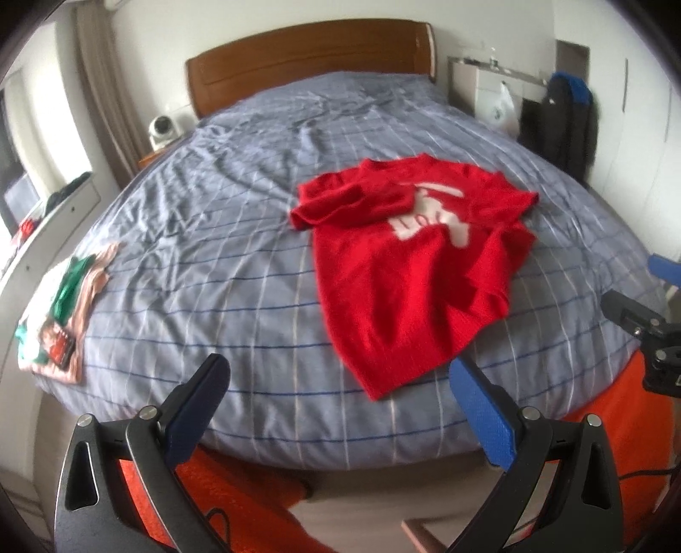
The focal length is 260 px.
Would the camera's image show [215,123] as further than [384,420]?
Yes

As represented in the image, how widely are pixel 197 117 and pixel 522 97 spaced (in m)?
2.343

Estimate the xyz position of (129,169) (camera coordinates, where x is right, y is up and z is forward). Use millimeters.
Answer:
(-1742, 946, 1532)

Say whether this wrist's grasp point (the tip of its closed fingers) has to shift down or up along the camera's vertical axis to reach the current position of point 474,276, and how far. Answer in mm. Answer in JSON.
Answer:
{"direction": "up", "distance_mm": 42}

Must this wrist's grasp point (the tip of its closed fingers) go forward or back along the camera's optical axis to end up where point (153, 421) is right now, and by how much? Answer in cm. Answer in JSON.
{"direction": "back", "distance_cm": 7.2}

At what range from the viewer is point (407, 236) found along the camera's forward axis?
32.1 centimetres

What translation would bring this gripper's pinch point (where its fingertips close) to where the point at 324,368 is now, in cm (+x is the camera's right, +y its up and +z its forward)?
(-1.3, -5.1, 12.4)

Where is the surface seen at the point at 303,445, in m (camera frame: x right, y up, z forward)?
(-0.034, -0.162, 0.224)

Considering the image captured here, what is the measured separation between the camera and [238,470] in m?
0.228

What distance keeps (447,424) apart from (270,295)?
0.246m

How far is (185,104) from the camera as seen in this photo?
4.932 feet

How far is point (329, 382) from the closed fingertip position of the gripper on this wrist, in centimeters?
13.4

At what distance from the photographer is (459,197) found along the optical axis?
1.359ft

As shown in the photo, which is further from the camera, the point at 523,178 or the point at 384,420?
the point at 523,178

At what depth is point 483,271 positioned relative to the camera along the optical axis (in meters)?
0.266

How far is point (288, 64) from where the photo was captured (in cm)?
127.3

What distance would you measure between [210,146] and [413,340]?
3.344ft

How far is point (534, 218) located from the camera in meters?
0.368

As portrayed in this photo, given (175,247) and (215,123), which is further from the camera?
(215,123)

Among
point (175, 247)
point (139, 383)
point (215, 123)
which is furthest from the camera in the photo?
point (215, 123)

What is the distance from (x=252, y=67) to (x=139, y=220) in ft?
4.907

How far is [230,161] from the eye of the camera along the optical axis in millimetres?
674

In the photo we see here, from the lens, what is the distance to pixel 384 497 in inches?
20.37

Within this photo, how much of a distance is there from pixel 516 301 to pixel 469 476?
57.8 cm

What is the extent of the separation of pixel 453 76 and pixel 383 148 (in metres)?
1.601

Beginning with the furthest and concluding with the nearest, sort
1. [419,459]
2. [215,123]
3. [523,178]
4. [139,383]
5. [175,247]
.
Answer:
[215,123] → [523,178] → [175,247] → [139,383] → [419,459]

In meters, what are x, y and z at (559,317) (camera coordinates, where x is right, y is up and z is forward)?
(0.283, -0.045, 0.246)
